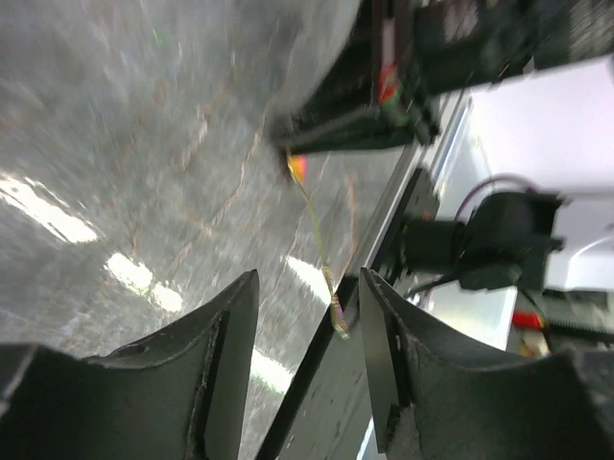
Prompt: Can you tell me which is farther away, the spot at [122, 125] or the spot at [253, 149]?
a) the spot at [122, 125] b) the spot at [253, 149]
Response: b) the spot at [253, 149]

Prompt: From the camera, how far is the spot at [451, 102]?
a) 1.00m b) 0.53m
Response: b) 0.53m

Prompt: Say the depth of the spot at [582, 18].
a) 0.18m b) 0.13m
Response: a) 0.18m

Prompt: What's the camera depth reading for the spot at [265, 375]?
a) 0.27m b) 1.27m c) 0.59m
Response: a) 0.27m

Prompt: In three-dimensional space, how far apart are the spot at [122, 125] and the spot at [199, 91]?
a) 0.05m b) 0.08m
Response: a) 0.05m

Prompt: How far from the camera would you say the spot at [199, 91] is?
a) 0.08m b) 0.13m c) 0.05m d) 0.22m
Response: d) 0.22m

